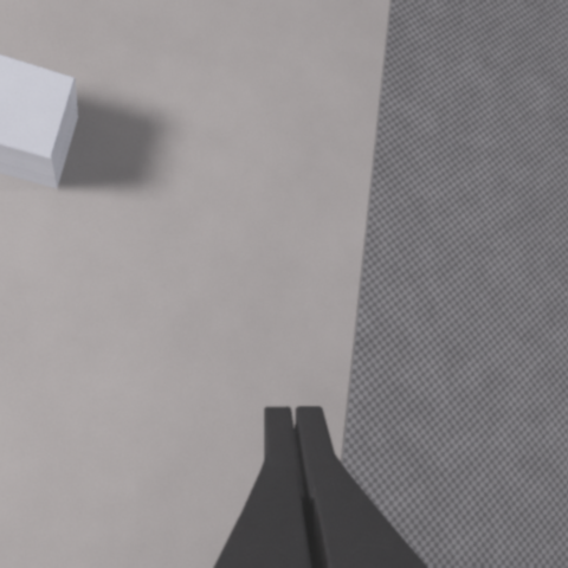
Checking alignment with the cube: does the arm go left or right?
Left
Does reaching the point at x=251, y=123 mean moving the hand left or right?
Left
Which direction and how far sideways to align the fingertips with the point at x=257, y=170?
0.9 centimeters left
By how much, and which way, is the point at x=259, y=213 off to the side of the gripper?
0.8 centimeters left
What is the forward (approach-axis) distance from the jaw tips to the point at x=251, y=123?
15.8 centimeters
